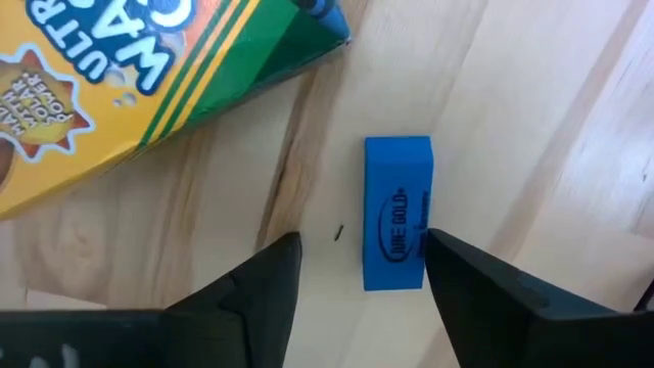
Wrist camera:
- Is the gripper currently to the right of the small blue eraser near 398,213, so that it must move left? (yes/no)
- No.
